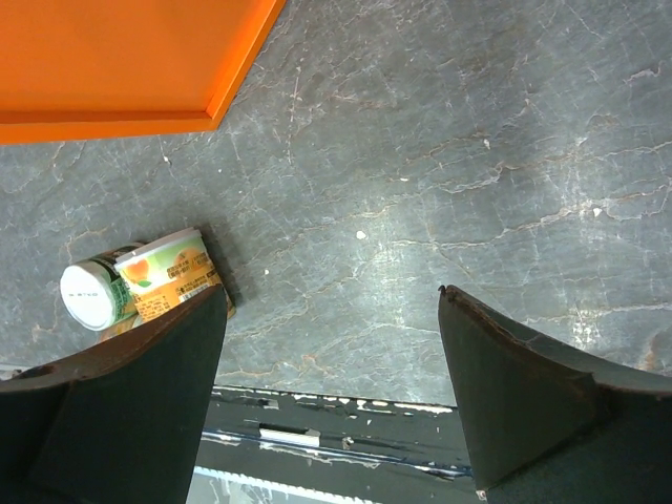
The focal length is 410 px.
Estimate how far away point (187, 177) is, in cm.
36.8
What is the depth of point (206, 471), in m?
0.485
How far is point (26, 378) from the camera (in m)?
0.072
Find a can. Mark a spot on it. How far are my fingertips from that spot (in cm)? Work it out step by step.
Where the fingertips would meet: pixel (330, 299), depth ≈ 14.9 cm
Can: pixel (97, 296), depth ≈ 35.7 cm
Ahead = object depth - fingertip depth = 35.7 - 14.9 = 20.8 cm
Right of the fingertips ≈ -20.8 cm
Down from the fingertips ≈ 2.1 cm
Total distance = sqrt(ahead^2 + right^2 + down^2) = sqrt(20.8^2 + (-20.8)^2 + 2.1^2) = 29.5 cm
